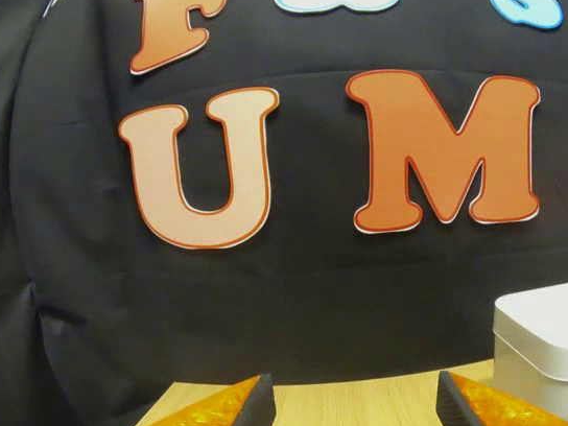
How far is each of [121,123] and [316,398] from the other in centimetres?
55.7

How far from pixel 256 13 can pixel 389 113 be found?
0.259 metres

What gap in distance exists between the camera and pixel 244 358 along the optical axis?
0.464 meters

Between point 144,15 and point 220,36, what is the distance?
0.170 metres

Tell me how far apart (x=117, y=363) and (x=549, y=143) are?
0.797 meters

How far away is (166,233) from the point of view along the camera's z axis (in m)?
0.453

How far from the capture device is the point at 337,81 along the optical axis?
0.399 meters

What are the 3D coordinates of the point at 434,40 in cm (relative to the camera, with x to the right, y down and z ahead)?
(19.2, -27.9, 37.1)

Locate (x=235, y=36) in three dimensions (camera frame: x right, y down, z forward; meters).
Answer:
(-0.082, -0.282, 0.411)

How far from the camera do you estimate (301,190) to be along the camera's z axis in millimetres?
424

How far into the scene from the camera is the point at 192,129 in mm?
434

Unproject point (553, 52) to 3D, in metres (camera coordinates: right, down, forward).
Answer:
(0.406, -0.310, 0.344)

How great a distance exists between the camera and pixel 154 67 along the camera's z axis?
17.00 inches

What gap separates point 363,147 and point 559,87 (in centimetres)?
34.4

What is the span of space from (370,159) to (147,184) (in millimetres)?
307

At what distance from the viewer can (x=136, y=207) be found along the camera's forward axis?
464mm

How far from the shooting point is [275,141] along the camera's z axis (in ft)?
1.379

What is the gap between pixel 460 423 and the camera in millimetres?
84
